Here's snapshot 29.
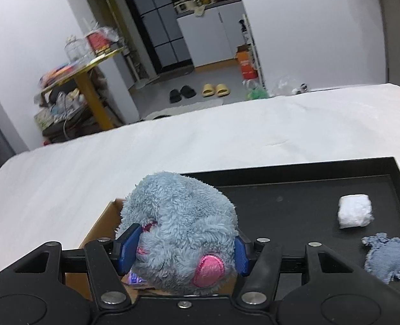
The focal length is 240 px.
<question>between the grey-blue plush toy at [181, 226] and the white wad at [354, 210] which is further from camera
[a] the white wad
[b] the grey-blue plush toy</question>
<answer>a</answer>
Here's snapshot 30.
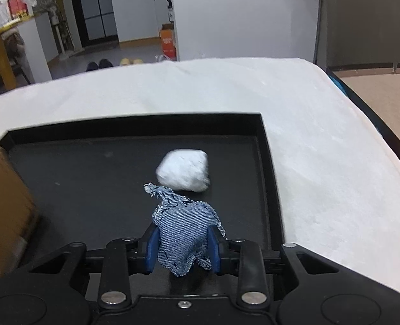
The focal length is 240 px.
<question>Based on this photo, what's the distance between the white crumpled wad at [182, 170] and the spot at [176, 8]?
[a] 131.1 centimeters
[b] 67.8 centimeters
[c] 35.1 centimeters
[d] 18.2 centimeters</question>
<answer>a</answer>
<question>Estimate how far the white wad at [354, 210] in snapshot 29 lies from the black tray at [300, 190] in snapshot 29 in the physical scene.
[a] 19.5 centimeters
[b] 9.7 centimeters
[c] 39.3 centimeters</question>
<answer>b</answer>
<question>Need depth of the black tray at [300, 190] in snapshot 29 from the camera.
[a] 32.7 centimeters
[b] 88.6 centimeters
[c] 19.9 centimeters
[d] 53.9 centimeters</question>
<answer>a</answer>
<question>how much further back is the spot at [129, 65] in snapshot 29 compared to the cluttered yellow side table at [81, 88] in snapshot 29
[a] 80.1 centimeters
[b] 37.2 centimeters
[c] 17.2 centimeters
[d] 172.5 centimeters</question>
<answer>d</answer>
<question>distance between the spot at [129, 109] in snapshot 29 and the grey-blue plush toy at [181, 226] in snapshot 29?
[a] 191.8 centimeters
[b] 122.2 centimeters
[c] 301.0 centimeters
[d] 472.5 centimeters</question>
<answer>a</answer>
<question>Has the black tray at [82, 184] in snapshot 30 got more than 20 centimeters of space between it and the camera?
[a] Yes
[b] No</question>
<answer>a</answer>
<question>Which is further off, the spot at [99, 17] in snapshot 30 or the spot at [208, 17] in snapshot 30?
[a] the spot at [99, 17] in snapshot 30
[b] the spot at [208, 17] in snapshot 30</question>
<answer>a</answer>
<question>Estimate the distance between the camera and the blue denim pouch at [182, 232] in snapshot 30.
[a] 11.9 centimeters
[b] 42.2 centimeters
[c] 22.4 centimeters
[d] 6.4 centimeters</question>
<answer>a</answer>
